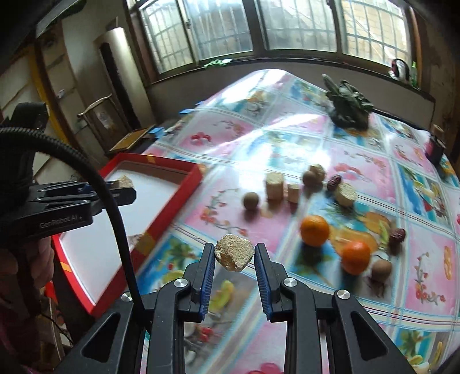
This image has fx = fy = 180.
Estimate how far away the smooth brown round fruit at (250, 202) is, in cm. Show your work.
Real size ≈ 2.3 cm
Edges: (250, 192), (250, 210)
Apparent size = 210 - 192 = 18 px
Distance from the camera = focal length * real size / apparent size = 180 * 2.3 / 18 = 23.0 cm
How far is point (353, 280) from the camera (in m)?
0.140
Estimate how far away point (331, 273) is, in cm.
15.3
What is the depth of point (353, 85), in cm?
77.0
